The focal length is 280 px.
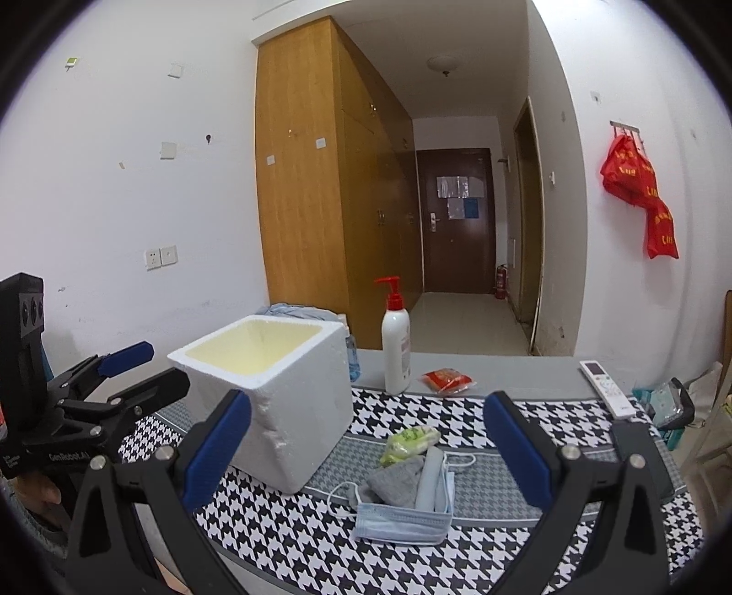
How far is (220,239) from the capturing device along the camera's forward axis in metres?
1.38

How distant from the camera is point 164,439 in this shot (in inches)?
13.78

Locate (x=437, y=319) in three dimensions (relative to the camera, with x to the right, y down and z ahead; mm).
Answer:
(769, 83, 2975)

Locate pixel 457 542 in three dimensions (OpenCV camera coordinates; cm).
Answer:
(9.1, 23.1, 19.8)

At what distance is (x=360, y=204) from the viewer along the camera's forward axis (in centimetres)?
171.3

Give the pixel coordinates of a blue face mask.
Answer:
(403, 522)

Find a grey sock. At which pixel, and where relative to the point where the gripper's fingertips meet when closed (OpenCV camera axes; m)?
[395,480], offset (0.030, 0.141, 0.125)

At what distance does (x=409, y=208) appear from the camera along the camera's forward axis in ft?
10.36

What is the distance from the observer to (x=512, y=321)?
2.69 m

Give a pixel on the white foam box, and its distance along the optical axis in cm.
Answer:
[274, 393], 24.4 cm

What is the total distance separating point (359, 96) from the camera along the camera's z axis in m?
1.58

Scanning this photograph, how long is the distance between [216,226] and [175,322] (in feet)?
1.86

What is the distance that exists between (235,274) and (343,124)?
3.633 ft

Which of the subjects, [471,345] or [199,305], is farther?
[471,345]

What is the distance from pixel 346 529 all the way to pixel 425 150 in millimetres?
4119

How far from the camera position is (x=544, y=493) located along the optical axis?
0.181 feet

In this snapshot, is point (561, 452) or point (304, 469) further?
point (304, 469)

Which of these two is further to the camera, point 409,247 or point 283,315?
point 409,247

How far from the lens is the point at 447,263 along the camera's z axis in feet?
12.52

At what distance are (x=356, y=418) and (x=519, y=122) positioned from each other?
8.835 ft
